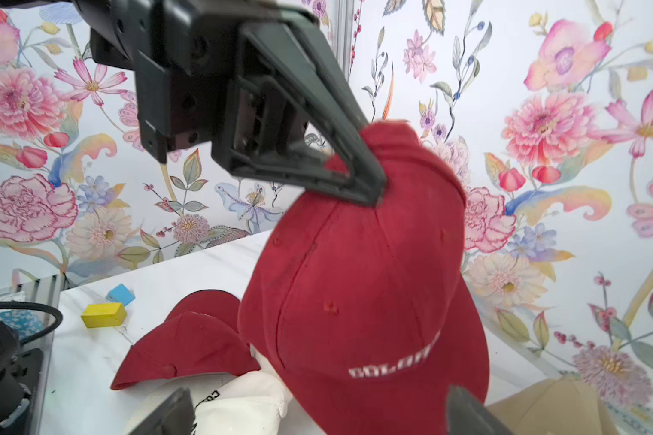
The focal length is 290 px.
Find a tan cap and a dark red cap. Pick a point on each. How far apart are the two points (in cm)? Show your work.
Tan cap: at (556, 415), depth ≈ 32.6 cm
Dark red cap: at (358, 313), depth ≈ 13.2 cm
Gap across the image ≈ 29.4 cm
Depth gap = 32.6 - 13.2 = 19.4 cm
Straight-line distance = √(gap across the image² + depth gap²) = √(29.4² + 19.4²) = 35.2 cm
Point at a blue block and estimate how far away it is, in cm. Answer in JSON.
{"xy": [118, 296], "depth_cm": 58.7}
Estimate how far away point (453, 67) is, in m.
0.547
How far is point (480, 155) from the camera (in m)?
0.542
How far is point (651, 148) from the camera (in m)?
0.364
